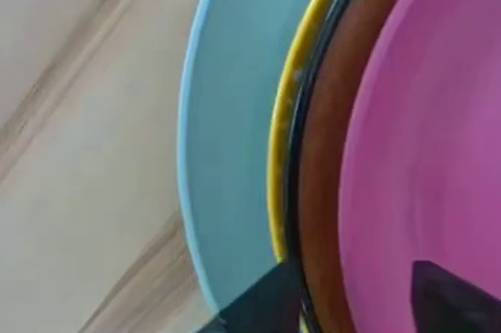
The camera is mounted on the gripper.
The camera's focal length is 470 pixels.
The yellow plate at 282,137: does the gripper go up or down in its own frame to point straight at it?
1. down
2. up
2
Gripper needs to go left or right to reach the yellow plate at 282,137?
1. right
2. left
2
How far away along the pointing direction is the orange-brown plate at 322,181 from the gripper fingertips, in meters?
0.014 m
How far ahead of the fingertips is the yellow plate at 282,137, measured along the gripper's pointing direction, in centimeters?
1.8 cm
